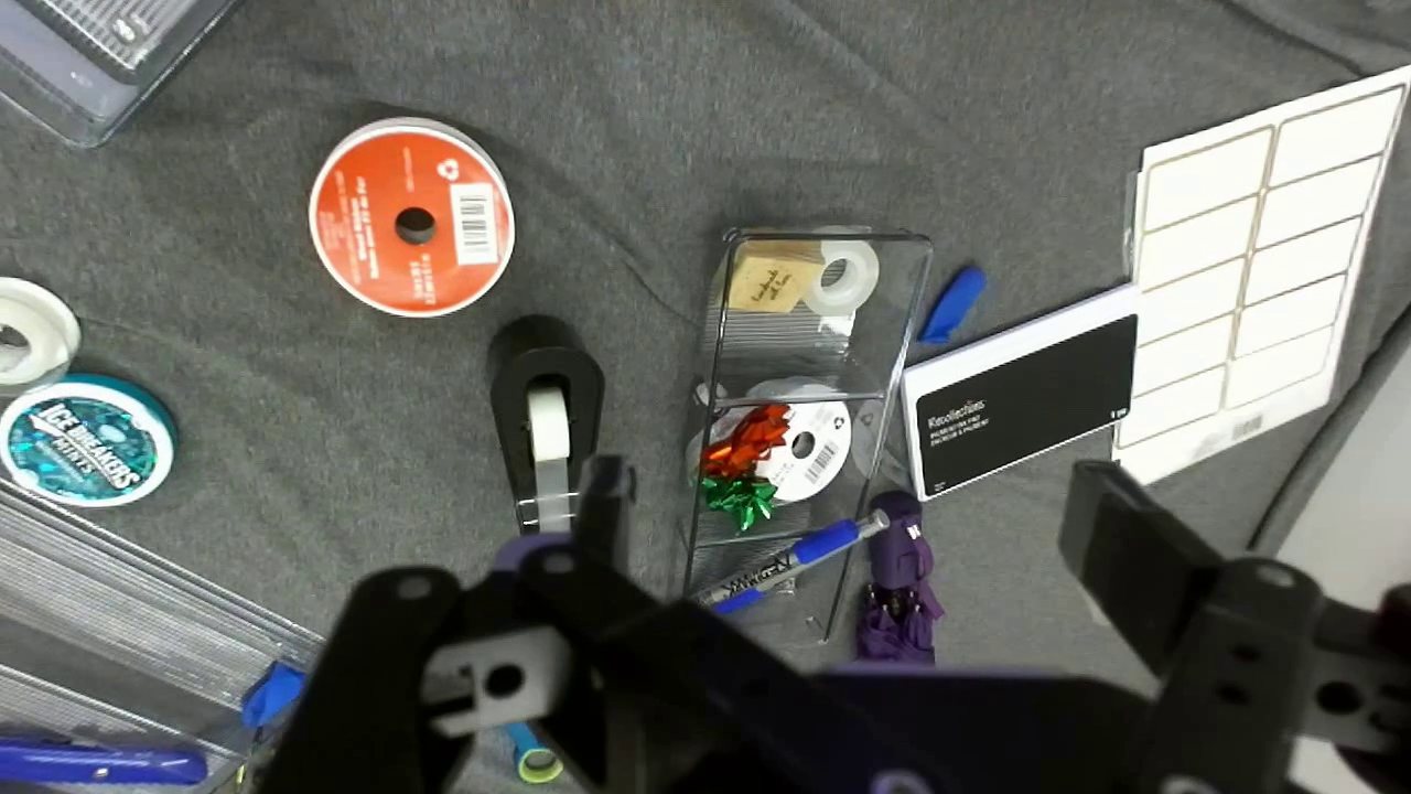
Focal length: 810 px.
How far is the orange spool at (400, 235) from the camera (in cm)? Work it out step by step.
Real size ≈ 10.2 cm
Edge pixels: (355, 297), (470, 140)
Apparent size = sqrt((470 - 355)^2 + (297 - 140)^2) = 195 px
Distance from the camera = focal length * real size / apparent size = 810 * 10.2 / 195 = 42.4 cm
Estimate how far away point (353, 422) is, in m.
0.490
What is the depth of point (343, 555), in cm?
53.5
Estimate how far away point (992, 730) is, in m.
0.087
